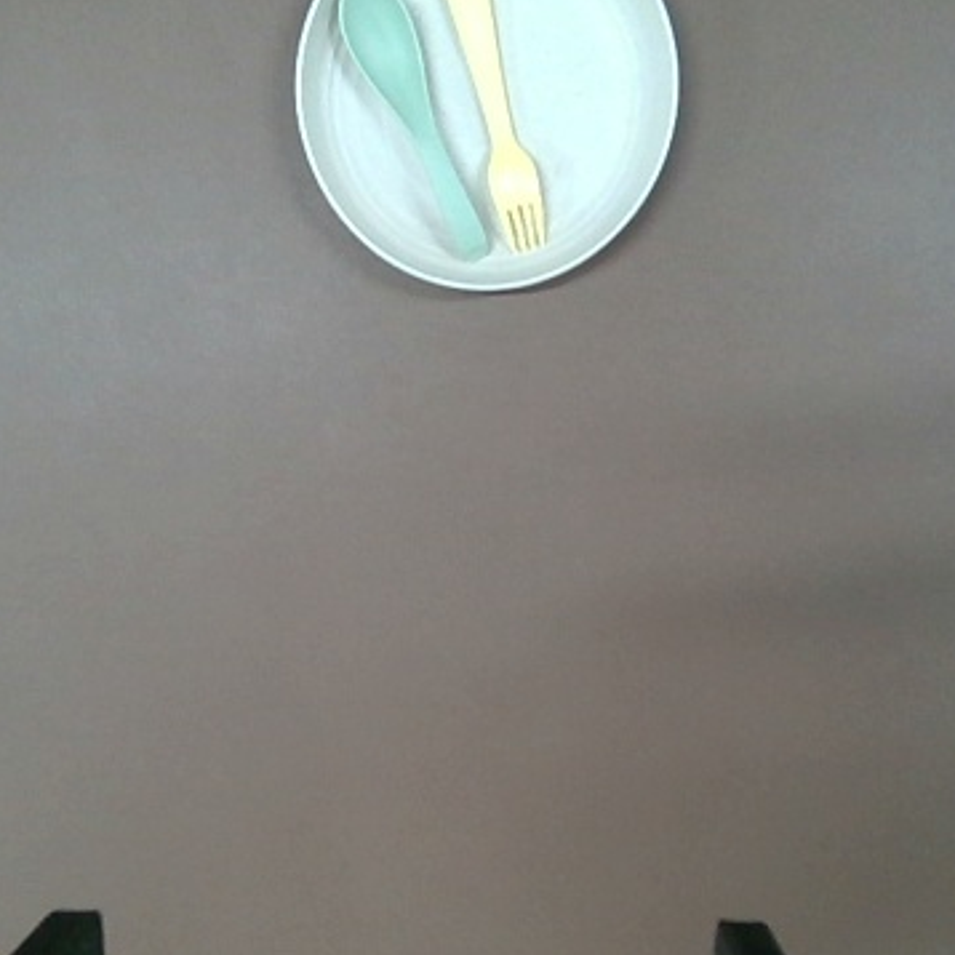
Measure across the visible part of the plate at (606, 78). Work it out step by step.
Actual span ≈ 20.2 cm
Opposite edges: (297, 114), (676, 114)
Span in pixels = 676 − 297 = 379 px
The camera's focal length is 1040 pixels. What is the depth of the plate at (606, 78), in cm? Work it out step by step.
Distance from the camera = focal length × actual span / span in pixels = 1040 × 20.2 / 379 = 55.4 cm
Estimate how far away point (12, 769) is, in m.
0.634
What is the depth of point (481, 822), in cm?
63.8
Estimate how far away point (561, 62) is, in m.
0.551
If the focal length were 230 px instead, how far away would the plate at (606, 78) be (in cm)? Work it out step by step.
Distance from the camera = focal length × actual span / span in pixels = 230 × 20.2 / 379 = 12.3 cm
